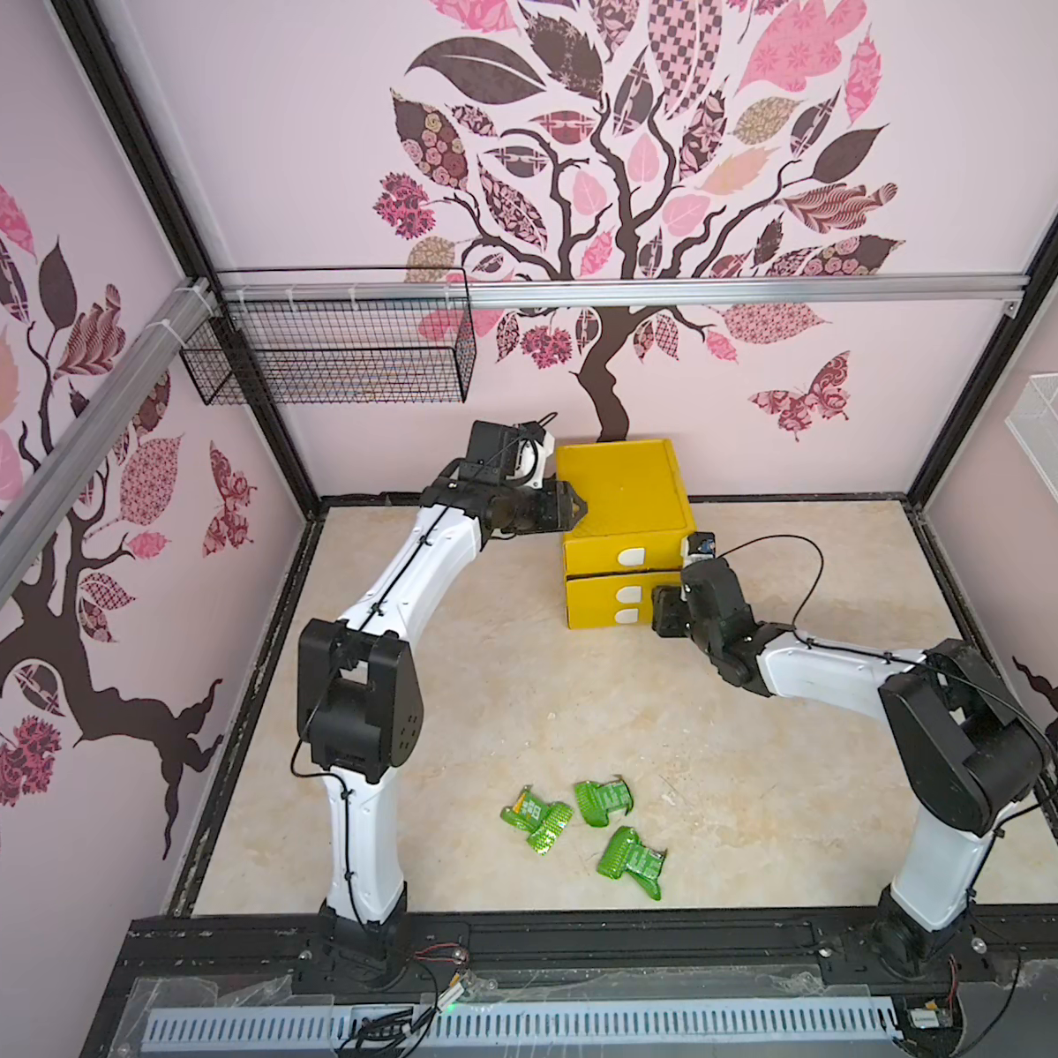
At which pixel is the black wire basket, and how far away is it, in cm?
(269, 338), 106.7 cm
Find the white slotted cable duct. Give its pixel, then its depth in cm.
(354, 1029), 73.1 cm
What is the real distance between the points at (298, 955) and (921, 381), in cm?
125.5
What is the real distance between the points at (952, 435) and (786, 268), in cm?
45.0
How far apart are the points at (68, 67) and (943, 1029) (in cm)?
145.0
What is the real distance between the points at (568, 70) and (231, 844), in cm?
106.6
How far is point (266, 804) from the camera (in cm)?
87.7
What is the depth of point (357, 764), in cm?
56.0
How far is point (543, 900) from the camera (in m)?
0.80
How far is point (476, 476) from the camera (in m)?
0.74
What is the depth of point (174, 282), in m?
0.87
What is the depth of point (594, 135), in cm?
82.0
